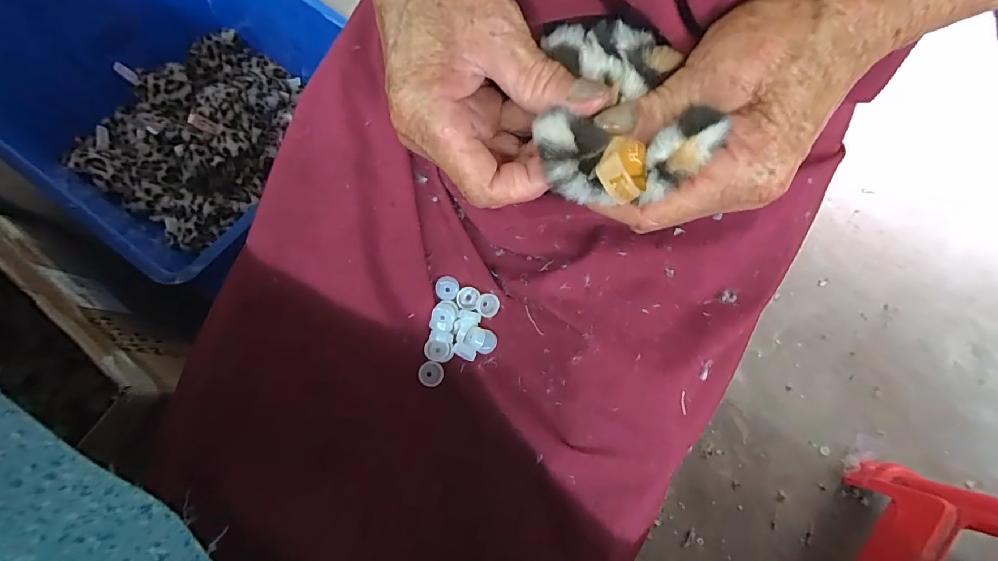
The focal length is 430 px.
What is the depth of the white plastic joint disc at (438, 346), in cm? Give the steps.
Edge pixels: (438, 329), (438, 362)
Actual size ~ 2.3 cm
Apparent size = 362 - 329 = 33 px
Distance = focal length * actual size / apparent size = 430 * 2.3 / 33 = 30.0 cm
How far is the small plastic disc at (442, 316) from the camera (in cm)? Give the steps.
Edge pixels: (446, 300), (441, 330)
Actual size ~ 2.1 cm
Apparent size = sqrt((446 - 441)**2 + (330 - 300)**2) = 30 px
Distance = focal length * actual size / apparent size = 430 * 2.1 / 30 = 30.1 cm
